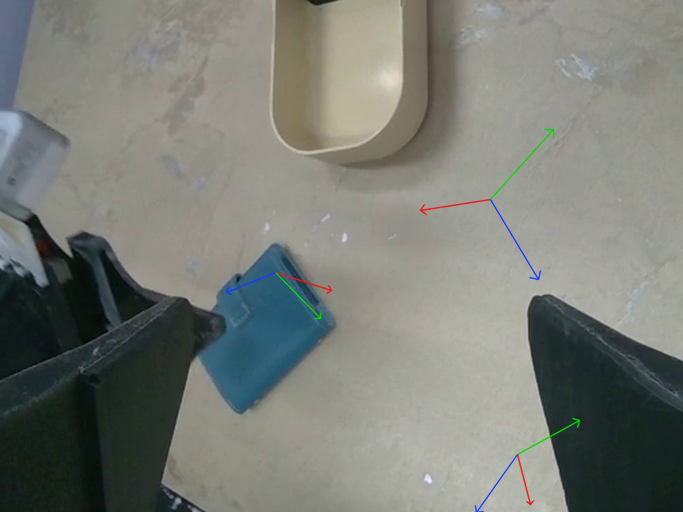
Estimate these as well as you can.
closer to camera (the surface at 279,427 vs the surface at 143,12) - The surface at 279,427
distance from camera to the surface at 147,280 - 52.2 cm
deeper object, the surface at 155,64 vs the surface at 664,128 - The surface at 155,64
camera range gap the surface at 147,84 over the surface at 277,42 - 13.3 cm
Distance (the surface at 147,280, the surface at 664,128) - 41.4 cm
